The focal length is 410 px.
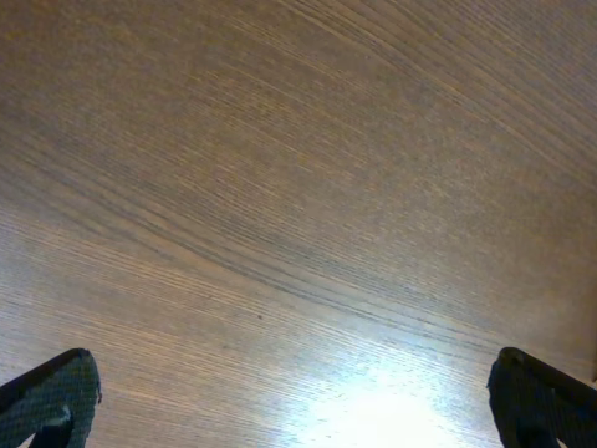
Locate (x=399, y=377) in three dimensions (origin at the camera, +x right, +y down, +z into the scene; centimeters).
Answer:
(8.1, 12.2, 32.0)

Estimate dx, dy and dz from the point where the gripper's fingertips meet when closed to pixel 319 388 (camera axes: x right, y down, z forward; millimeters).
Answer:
(16, 92, 211)

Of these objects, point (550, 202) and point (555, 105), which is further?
point (550, 202)

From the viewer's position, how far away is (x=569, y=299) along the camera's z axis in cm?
33.6

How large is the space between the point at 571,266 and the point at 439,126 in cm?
17.3

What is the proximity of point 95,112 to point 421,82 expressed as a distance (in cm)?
19.9

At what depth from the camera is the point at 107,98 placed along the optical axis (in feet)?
0.742

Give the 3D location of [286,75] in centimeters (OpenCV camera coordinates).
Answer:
(-0.7, -8.9, 24.3)

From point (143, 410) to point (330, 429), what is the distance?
0.469 feet

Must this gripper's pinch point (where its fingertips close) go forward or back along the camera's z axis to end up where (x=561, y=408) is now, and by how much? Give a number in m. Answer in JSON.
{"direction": "back", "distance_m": 0.025}

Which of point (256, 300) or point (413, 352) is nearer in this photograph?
point (256, 300)

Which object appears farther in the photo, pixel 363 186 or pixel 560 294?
pixel 560 294

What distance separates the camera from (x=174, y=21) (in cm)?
22.3

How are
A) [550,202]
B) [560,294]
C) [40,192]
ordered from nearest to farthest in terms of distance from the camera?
1. [40,192]
2. [550,202]
3. [560,294]

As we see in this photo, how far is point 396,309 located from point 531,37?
8.26 inches

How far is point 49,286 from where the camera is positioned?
0.246 m

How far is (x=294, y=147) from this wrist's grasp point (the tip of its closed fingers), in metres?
0.180

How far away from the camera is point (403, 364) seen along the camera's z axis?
0.317m

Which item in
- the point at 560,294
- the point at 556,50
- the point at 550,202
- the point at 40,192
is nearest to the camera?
the point at 40,192

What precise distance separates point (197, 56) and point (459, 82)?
0.169m

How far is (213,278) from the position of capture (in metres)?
0.266

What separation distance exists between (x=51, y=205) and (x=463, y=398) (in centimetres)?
34.2

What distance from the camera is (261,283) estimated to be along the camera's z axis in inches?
10.81

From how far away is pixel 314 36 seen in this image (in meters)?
0.240

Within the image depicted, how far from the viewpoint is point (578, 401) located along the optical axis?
6.7 centimetres

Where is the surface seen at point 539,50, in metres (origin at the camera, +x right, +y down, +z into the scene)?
(0.165, -0.119, 0.273)

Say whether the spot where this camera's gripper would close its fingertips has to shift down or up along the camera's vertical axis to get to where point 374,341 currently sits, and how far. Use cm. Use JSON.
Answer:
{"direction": "down", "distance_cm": 5.5}
